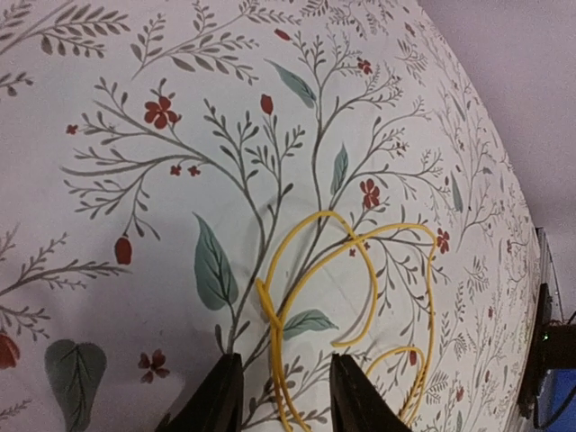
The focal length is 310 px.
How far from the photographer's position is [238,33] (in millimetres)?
130

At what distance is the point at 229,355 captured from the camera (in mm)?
89

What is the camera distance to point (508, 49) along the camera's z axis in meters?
0.299

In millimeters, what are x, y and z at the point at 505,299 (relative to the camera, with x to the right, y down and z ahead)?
(219, 87, 243)

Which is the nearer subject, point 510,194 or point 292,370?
point 292,370

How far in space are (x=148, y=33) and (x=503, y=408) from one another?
416 mm

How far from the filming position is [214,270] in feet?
0.333

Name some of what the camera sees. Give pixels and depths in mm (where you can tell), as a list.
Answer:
- table (99, 261): 82 mm
- yellow cable (273, 310)

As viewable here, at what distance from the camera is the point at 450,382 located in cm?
16.6

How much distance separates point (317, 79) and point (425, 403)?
0.198 metres

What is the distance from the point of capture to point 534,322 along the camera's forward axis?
30.6 centimetres

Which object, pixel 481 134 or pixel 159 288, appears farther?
pixel 481 134

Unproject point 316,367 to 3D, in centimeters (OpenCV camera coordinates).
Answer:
(1.3, 6.4, 11.4)

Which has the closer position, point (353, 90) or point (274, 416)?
point (274, 416)

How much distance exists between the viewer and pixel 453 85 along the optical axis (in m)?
0.272

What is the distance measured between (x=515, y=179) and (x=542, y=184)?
4.25 inches

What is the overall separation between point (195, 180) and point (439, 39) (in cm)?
35.0

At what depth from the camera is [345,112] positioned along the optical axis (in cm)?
15.7
